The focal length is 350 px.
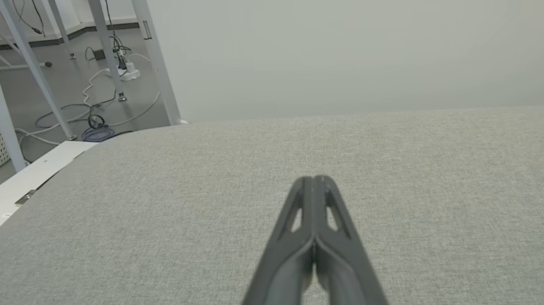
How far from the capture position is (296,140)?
415 mm

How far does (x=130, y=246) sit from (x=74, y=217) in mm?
93

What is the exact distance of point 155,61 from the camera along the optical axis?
723 mm

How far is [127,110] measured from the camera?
155.0cm

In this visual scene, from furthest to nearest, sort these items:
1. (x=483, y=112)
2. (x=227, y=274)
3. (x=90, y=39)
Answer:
(x=90, y=39)
(x=483, y=112)
(x=227, y=274)

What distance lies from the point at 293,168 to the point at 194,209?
107 mm

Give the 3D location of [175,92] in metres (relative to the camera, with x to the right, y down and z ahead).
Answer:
(-0.205, -0.129, 0.762)

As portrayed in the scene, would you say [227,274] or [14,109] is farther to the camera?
[14,109]

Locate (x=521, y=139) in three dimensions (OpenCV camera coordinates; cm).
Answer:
(27.2, -1.5, 35.2)

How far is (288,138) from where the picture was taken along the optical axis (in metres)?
0.421

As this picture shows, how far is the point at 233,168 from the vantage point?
37.7 cm

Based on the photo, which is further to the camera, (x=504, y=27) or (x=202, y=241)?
(x=504, y=27)

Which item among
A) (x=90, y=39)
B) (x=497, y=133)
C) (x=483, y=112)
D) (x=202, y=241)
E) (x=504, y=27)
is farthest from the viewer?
(x=90, y=39)

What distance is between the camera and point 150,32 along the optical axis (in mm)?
693

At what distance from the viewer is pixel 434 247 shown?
0.813 feet

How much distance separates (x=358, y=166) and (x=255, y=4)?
1.380ft

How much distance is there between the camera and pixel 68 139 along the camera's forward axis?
52.96 inches

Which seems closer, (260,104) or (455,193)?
(455,193)

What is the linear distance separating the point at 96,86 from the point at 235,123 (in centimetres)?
161.4

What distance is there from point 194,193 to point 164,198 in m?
0.030

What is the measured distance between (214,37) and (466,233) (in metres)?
0.574

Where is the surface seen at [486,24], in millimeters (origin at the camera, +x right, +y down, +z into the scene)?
(388, -234, 596)

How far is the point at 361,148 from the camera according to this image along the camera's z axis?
1.234 ft
